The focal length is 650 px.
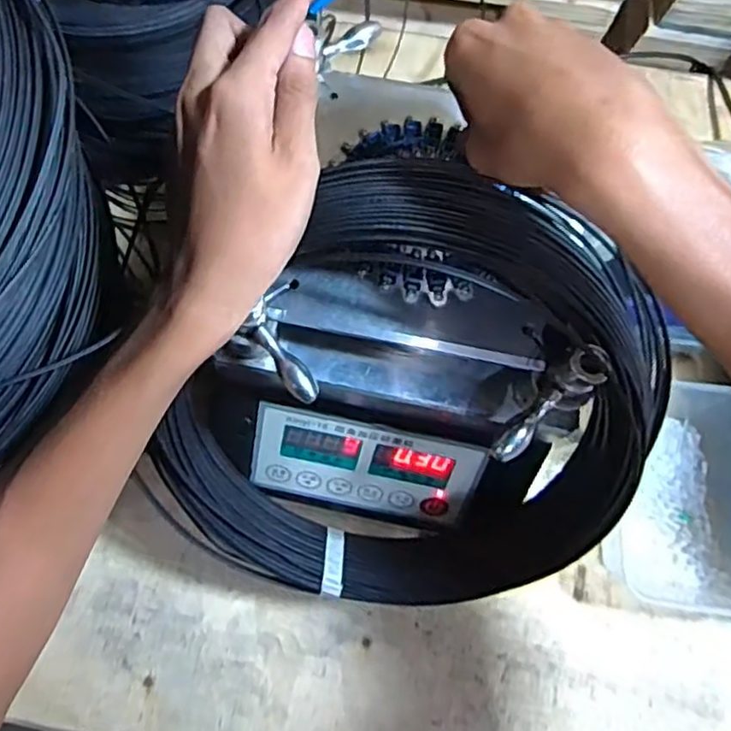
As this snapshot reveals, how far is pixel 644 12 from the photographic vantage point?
83.0 cm

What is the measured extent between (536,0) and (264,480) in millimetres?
713

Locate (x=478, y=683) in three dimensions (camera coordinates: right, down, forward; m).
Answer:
(0.085, 0.251, 0.588)

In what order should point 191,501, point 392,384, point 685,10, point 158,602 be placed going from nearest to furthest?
point 392,384
point 191,501
point 158,602
point 685,10

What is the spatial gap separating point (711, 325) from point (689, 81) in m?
0.640

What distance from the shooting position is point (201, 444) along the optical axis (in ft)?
1.425

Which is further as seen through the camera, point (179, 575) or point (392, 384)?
point (179, 575)

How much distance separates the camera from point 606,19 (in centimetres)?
84.6

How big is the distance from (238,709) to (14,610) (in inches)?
11.91

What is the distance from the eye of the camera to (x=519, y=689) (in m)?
0.592

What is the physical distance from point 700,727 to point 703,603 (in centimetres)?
9.1

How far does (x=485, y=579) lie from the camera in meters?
0.456

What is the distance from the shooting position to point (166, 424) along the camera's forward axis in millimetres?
401

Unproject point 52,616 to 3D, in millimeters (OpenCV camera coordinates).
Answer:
(-158, 124, 330)

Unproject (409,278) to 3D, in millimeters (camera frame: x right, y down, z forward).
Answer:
(23, -50, 366)

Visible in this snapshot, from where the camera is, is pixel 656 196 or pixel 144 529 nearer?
pixel 656 196

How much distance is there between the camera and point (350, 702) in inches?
22.51

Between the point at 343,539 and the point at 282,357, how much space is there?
194mm

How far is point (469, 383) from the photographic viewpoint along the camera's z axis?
39.6 cm

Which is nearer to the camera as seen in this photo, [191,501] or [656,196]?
[656,196]

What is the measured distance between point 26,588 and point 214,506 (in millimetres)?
150

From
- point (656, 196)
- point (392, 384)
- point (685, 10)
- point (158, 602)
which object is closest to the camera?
point (656, 196)

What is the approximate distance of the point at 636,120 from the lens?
24.8 cm
